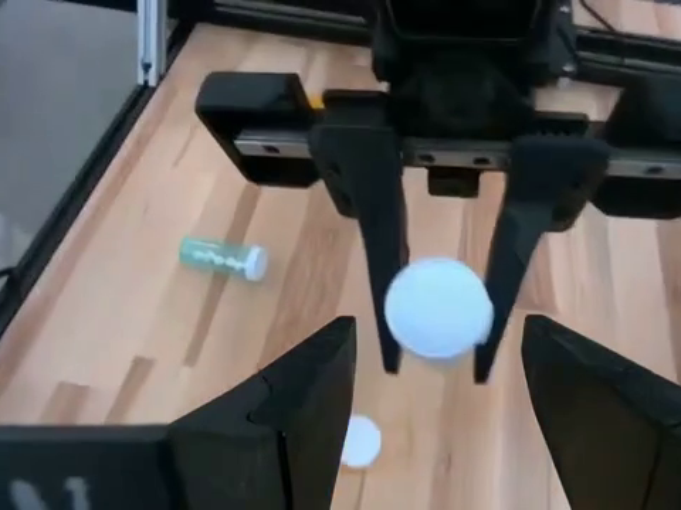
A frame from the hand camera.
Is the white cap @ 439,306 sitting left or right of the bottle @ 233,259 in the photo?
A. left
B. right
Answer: B
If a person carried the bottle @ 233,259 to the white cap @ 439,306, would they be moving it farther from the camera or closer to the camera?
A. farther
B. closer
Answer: B
